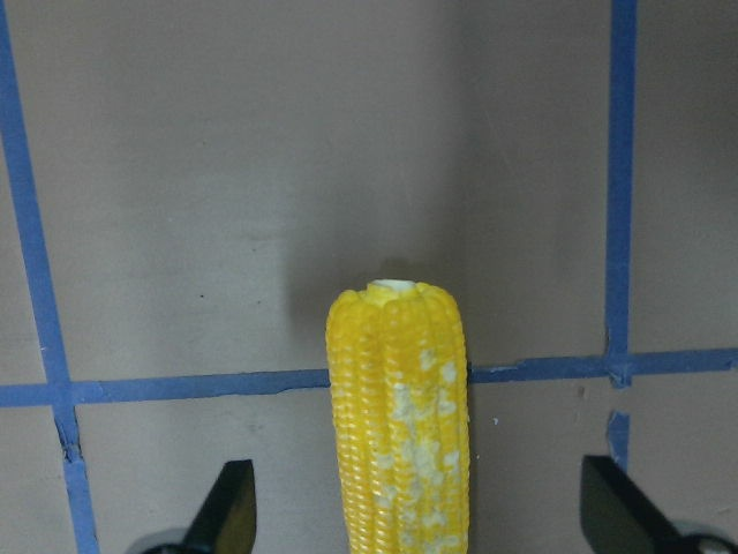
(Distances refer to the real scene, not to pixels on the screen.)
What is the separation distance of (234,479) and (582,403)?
161 millimetres

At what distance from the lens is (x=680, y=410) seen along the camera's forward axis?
0.234m

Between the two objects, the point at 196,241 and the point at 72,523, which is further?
the point at 72,523

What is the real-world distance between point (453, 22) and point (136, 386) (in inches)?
7.77

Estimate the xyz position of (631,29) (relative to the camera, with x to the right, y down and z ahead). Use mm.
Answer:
(100, -96, 205)

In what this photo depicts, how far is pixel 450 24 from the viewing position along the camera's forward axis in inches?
8.06

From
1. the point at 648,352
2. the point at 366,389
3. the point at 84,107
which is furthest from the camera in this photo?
the point at 648,352

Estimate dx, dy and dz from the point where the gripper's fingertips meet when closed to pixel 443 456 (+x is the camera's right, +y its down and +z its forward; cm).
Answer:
(1.3, 0.7, 3.3)

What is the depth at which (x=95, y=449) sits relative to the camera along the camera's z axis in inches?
9.27

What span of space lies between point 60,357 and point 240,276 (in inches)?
3.36

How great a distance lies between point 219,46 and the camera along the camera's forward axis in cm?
20.6

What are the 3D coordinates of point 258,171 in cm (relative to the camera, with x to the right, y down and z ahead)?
(-4.5, -4.3, 21.4)

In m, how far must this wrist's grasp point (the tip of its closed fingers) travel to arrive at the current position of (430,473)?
0.035

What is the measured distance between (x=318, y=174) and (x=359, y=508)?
13.0 cm

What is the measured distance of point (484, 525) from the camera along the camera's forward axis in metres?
0.244

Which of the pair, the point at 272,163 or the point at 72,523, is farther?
the point at 72,523

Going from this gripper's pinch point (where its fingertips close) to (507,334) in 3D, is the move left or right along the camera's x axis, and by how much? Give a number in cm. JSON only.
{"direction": "right", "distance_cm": 4.5}

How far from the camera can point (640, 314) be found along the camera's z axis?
0.226 meters

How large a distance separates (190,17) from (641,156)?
184 millimetres

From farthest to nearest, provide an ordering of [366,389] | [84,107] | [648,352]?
[648,352]
[84,107]
[366,389]

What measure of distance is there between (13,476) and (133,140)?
0.522 ft

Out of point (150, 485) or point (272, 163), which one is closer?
point (272, 163)

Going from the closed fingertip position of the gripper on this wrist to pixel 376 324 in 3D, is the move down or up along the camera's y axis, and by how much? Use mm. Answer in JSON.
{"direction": "up", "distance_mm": 41}

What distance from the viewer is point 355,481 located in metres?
0.199

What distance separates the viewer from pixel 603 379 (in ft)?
0.759

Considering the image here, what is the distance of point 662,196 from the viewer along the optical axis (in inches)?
8.56

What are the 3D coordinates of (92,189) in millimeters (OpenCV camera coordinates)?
(-112, -36, 215)
